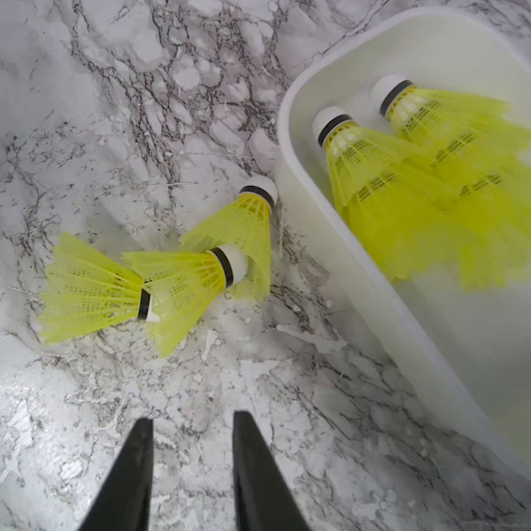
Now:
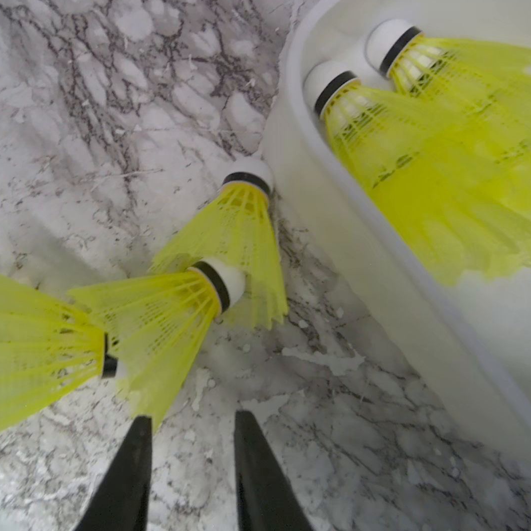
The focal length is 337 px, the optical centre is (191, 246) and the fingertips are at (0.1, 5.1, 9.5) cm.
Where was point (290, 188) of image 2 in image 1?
[290, 202]
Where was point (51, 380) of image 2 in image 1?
[103, 319]
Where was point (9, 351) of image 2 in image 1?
[80, 295]
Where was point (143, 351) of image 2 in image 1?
[170, 310]
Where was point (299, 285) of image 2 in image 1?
[295, 277]
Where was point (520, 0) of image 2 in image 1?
[489, 61]
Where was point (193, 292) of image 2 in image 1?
[209, 272]
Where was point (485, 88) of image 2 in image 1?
[456, 131]
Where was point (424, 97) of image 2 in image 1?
[409, 136]
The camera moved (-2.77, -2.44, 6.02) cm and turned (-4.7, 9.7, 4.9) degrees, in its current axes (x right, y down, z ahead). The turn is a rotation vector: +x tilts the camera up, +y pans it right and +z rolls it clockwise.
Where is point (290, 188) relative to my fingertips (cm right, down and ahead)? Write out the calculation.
In image 1: (290, 202)
Lens distortion: small
Without the rotation = (290, 202) rotated by (4.7, -9.7, -4.9) degrees = (226, 170)
Disparity in x = 226 − 290 = -64 px
Pixels from centre = 226 − 191 = 35 px
Depth = (focal length × move right − pixels from centre × move ahead) / disparity = (337 × (-2.77) − 35 × 6.02) / (-64) = (-933.49 − 210.7) / (-64) = -1144.19 / (-64) = 17.9 cm
Right of the camera ≈ 5.2 cm
Down from the camera ≈ -2.9 cm
From the fingertips = (right, down, depth) − fingertips = (5.2, -2.9, 17.9) − (0.1, 5.1, 9.5) = (5.1, -8.0, 8.4) cm
Between the fingers? no
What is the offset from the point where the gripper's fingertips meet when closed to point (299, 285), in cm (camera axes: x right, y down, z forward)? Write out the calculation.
In image 1: (295, 277)
Lens distortion: small
Without the rotation = (295, 277) rotated by (4.7, -9.7, -4.9) degrees = (236, 242)
Disparity in x = 236 − 299 = -63 px
Pixels from centre = 236 − 191 = 45 px
Depth = (focal length × move right − pixels from centre × move ahead) / disparity = (337 × (-2.77) − 45 × 6.02) / (-63) = (-933.49 − 270.9) / (-63) = -1204.39 / (-63) = 19.1 cm
Right of the camera ≈ 6.1 cm
Down from the camera ≈ 2.0 cm
From the fingertips = (right, down, depth) − fingertips = (6.1, 2.0, 19.1) − (0.1, 5.1, 9.5) = (6.0, -3.1, 9.6) cm
Between the fingers? no
